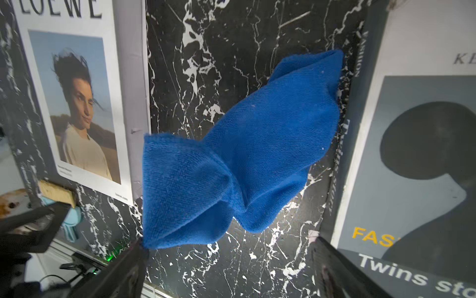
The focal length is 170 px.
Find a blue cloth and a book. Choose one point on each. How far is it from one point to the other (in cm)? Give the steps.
Blue cloth: at (266, 120), depth ≈ 12.7 cm
Book: at (399, 222), depth ≈ 14.8 cm
Offset across the image ≈ 14.6 cm
Depth offset = 14.8 − 12.7 = 2.1 cm
Total distance = √(offset across the image² + depth offset²) = √(14.6² + 2.1²) = 14.8 cm
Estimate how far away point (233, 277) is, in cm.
29.1
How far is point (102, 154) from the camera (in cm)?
23.2
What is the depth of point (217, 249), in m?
0.28
